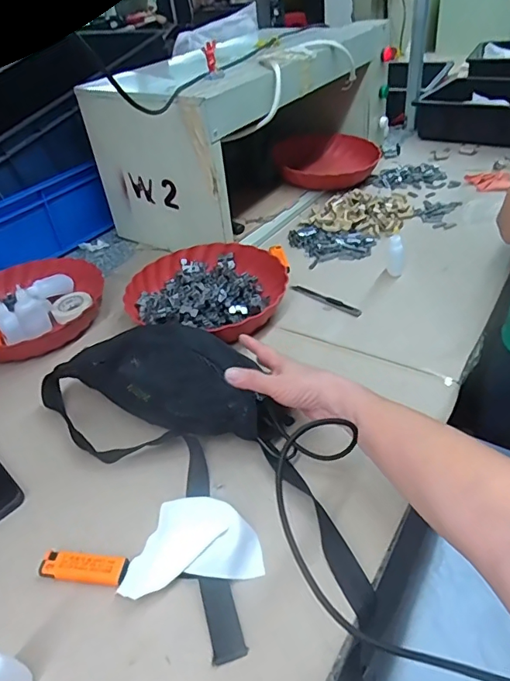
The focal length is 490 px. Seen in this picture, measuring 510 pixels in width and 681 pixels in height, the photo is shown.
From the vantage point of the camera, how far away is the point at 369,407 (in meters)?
0.44

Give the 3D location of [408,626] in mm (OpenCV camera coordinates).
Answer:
(198, 370, 629)

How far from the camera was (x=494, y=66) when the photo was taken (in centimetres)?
159.9

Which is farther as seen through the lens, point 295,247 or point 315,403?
point 295,247

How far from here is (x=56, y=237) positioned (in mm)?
945

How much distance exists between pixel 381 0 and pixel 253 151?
1663mm

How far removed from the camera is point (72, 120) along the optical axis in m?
0.92

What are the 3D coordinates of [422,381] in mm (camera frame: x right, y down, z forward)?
(211, 51, 609)

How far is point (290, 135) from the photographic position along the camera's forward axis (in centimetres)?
108.3

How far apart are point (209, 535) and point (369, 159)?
94.0cm

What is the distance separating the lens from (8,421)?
0.61 m

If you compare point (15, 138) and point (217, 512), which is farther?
point (15, 138)

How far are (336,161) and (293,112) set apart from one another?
0.17 m

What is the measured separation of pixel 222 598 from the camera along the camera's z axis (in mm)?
415

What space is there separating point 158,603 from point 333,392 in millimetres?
243

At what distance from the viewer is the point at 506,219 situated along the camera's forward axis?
0.73 m

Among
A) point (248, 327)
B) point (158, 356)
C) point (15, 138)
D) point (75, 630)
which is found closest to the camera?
point (75, 630)

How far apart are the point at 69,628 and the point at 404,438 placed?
32.6 centimetres

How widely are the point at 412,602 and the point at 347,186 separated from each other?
804 mm

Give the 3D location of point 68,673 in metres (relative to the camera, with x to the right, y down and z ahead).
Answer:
(-0.149, 0.267, 0.389)

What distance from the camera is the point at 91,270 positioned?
2.722 ft

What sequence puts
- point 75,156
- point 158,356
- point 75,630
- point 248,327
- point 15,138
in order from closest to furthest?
point 75,630, point 158,356, point 248,327, point 15,138, point 75,156

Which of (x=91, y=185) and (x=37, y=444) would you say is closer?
(x=37, y=444)
